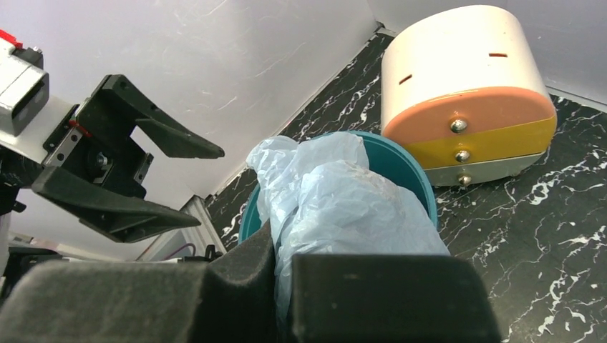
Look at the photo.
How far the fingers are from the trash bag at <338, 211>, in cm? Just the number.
5.7
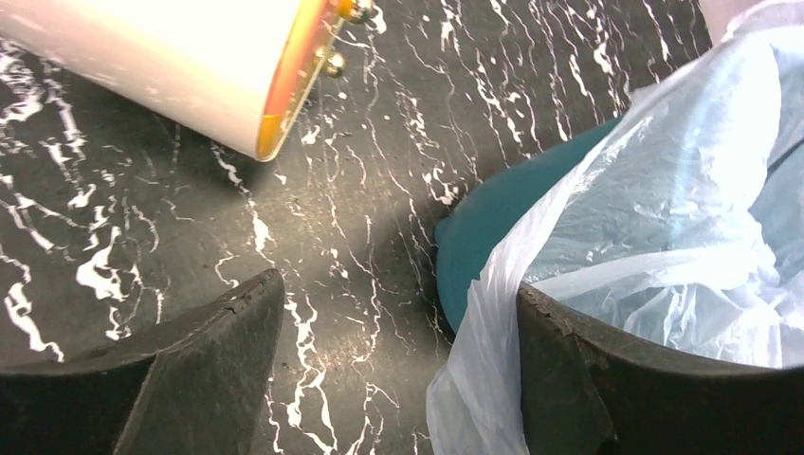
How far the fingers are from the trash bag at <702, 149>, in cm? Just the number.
13.9
